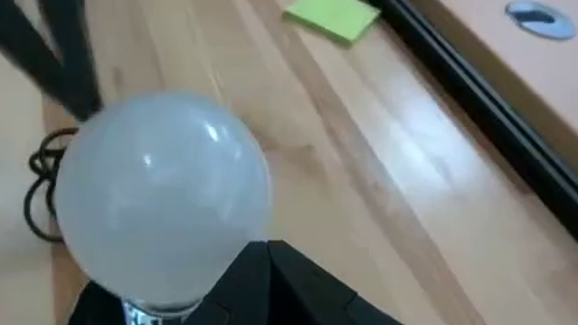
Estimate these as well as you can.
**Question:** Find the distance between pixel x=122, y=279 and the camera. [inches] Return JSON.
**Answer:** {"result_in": 5}

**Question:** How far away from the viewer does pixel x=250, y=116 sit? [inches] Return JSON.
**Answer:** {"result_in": 14}

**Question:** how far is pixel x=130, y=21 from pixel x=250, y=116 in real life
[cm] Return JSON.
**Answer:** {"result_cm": 15}

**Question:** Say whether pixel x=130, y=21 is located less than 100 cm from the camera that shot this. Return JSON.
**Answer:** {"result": true}

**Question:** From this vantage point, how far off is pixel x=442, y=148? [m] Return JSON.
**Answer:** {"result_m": 0.36}

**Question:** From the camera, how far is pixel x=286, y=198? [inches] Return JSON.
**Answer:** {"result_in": 12}

